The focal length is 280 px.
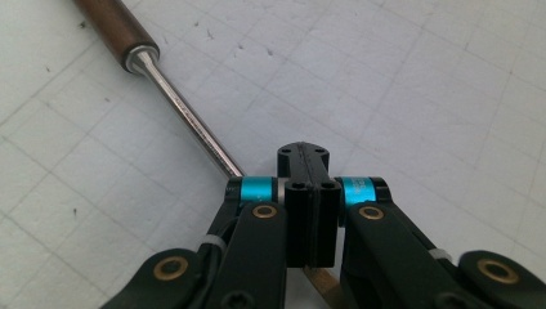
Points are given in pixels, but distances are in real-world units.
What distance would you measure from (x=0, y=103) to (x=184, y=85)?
7.5cm

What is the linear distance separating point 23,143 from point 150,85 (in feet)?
0.17

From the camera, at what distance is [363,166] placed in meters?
0.12

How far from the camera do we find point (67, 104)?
0.12m

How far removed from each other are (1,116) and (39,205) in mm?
44

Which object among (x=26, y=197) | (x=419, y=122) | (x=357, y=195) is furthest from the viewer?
(x=419, y=122)

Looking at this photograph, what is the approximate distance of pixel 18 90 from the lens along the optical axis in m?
0.12

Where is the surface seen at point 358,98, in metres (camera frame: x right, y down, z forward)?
(0.039, -0.026, 0.128)

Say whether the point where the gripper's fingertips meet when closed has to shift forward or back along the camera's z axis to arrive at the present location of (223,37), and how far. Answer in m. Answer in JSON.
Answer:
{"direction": "forward", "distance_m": 0.021}

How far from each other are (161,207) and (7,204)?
2.20 inches

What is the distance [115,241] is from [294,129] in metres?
0.08

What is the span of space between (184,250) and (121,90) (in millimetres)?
92

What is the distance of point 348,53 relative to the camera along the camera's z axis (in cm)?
13.6

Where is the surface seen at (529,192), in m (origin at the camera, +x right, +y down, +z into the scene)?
(0.108, 0.016, 0.117)

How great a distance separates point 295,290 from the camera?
0.287 ft

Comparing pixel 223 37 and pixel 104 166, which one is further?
pixel 223 37

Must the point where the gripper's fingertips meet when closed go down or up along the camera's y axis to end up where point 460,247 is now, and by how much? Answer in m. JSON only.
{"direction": "down", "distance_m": 0.029}

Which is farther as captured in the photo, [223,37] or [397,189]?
[223,37]

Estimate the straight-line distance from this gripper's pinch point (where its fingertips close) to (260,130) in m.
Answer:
0.02

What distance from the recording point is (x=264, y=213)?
0.228 feet

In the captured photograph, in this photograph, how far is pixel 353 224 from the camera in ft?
0.22

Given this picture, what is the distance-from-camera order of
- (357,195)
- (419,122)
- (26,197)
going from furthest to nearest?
1. (419,122)
2. (26,197)
3. (357,195)

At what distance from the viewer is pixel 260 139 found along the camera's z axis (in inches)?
4.63

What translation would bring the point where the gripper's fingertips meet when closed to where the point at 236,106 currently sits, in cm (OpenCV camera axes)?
(-2.6, -2.9, 0.9)

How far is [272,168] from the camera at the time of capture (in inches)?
4.47

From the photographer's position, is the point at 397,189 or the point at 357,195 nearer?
the point at 357,195

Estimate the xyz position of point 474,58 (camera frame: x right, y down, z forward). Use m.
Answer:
(0.101, -0.048, 0.140)
